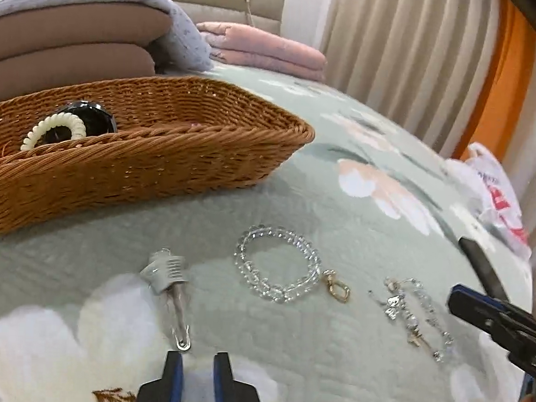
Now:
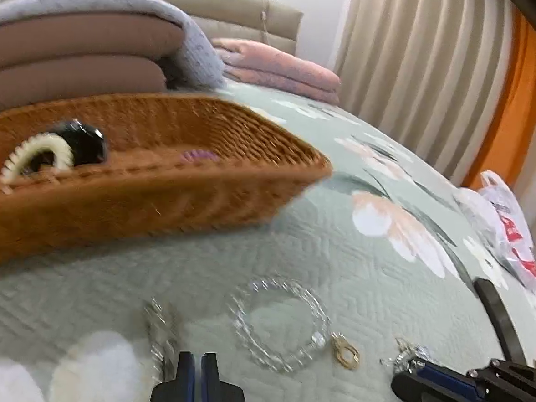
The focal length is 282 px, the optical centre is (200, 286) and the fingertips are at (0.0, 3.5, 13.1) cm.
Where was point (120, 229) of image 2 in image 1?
[132, 191]
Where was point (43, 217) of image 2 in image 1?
[65, 179]
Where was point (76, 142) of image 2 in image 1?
[85, 119]
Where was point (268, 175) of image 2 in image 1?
[260, 139]
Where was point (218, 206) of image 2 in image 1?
[217, 168]
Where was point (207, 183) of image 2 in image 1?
[208, 146]
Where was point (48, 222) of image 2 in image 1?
[68, 184]
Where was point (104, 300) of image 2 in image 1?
[123, 250]
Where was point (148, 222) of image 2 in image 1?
[157, 184]
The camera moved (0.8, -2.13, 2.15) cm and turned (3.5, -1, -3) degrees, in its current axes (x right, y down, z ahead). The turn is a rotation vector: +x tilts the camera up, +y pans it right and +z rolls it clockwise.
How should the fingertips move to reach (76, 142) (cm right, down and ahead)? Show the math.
Same point in image 1: (85, 119)
Lens distortion: large, but it mostly cancels out here
Without the rotation = (85, 119) rotated by (-3.5, 1, 3) degrees = (103, 137)
Shift in x = 103 - 76 = 27 px
Pixels from centre = 103 - 200 = -97 px
Depth = (focal length * move right - pixels from centre * move ahead) / shift = (282 * 0.8 - (-97) * 2.15) / 27 = (225.6 - (-208.55)) / 27 = 434.15 / 27 = 16.1 cm
Right of the camera: about -8.5 cm
Down from the camera: about -9.8 cm
From the fingertips = (right, down, depth) - fingertips = (-8.5, -9.8, 16.1) - (0.0, 3.5, 13.1) = (-8.5, -13.3, 3.0) cm
Between the fingers? no
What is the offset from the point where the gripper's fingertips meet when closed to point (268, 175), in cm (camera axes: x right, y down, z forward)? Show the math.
Same point in image 1: (260, 139)
Lens distortion: too large to triangulate
Depth: about 14.2 cm
Right of the camera: about 3.7 cm
Down from the camera: about -6.1 cm
From the fingertips = (right, down, depth) - fingertips = (3.7, -6.1, 14.2) - (0.0, 3.5, 13.1) = (3.7, -9.6, 1.1) cm
Between the fingers? no
